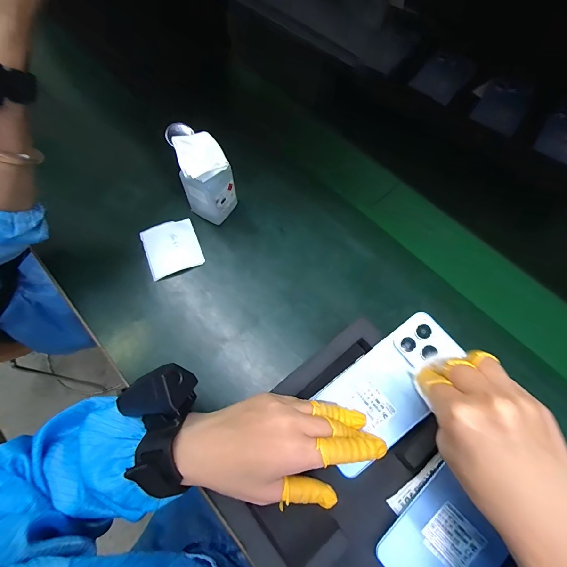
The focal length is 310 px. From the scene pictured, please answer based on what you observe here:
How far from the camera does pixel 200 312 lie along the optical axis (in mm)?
400

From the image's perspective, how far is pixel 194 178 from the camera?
1.199ft

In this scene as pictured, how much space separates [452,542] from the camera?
0.859 ft

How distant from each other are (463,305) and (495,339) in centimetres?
5.4

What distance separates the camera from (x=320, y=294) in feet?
1.380

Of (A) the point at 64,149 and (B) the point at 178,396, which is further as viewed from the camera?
(A) the point at 64,149

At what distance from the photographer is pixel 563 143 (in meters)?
0.480

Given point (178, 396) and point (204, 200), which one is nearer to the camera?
point (178, 396)

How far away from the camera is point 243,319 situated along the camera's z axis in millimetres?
398

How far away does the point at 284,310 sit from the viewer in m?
0.409

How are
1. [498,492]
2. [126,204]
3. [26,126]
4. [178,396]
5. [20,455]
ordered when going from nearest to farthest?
[498,492] < [178,396] < [20,455] < [26,126] < [126,204]

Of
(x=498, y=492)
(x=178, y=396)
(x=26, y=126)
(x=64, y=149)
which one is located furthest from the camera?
(x=64, y=149)

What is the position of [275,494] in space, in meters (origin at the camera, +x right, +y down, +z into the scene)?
(-0.006, 0.167, 0.246)

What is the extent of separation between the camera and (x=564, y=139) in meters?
0.482

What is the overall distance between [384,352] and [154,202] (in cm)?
43.9

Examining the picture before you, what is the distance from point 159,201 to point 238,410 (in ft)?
1.339

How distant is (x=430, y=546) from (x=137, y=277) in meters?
0.423

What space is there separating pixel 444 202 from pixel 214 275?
42.8 cm

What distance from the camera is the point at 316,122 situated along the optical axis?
0.614 meters

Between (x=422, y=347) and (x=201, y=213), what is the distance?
13.24 inches

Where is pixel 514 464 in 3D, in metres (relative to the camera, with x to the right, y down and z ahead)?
(0.138, 0.108, 0.185)

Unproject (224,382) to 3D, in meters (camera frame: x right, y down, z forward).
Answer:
(-0.068, 0.114, 0.359)

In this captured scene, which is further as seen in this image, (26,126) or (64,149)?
(64,149)
